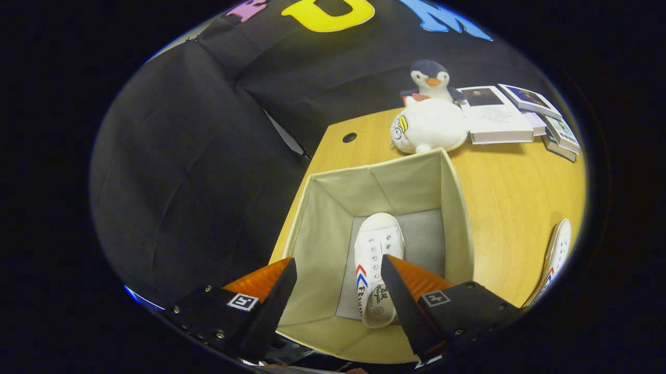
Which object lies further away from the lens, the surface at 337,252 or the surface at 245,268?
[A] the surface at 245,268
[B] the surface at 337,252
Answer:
A
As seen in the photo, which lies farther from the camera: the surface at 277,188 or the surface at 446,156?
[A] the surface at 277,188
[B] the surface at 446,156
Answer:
A
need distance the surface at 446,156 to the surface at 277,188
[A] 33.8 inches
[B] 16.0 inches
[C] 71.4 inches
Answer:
A
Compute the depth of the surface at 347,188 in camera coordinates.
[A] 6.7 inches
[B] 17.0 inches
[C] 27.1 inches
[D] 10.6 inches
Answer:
D
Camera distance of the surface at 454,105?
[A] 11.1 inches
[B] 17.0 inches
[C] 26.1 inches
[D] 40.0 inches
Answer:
A
